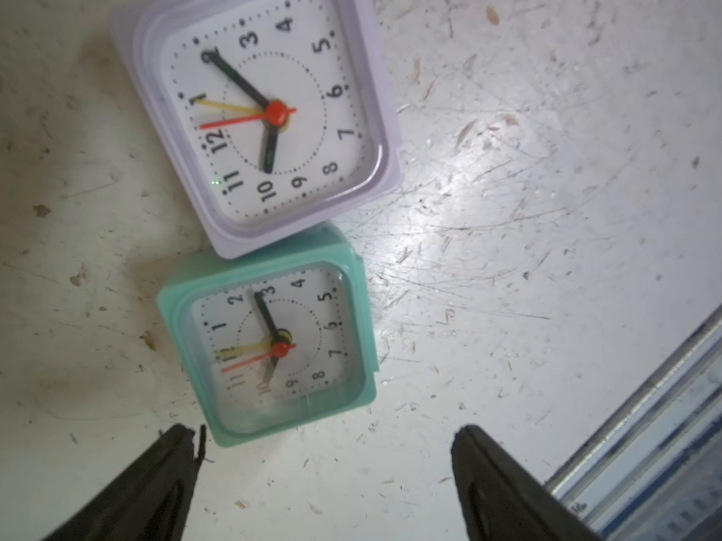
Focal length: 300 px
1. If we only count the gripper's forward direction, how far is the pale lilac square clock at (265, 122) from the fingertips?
Roughly 2.7 centimetres ahead of the tips.
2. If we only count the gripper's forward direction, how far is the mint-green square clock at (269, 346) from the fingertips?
Roughly 1.6 centimetres ahead of the tips.
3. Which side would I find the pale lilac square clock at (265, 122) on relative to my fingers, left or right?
Hmm, left.
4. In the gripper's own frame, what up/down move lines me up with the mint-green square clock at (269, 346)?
Move 2.2 centimetres up.
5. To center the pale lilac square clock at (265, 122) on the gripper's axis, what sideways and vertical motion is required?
The gripper should go 1.6 centimetres left and 8.5 centimetres up.
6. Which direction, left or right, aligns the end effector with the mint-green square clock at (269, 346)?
Left.
